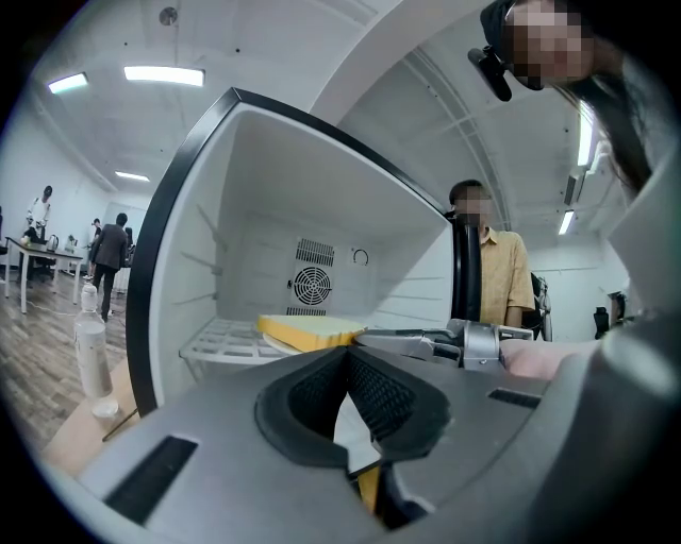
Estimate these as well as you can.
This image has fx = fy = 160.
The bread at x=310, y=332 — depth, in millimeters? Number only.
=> 145
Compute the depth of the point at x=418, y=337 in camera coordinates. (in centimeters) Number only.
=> 13.1
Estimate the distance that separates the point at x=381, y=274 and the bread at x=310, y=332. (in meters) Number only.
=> 0.295
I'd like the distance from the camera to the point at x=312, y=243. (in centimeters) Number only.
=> 34.5
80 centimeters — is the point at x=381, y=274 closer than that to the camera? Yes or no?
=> yes
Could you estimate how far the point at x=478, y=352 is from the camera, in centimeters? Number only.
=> 10.0
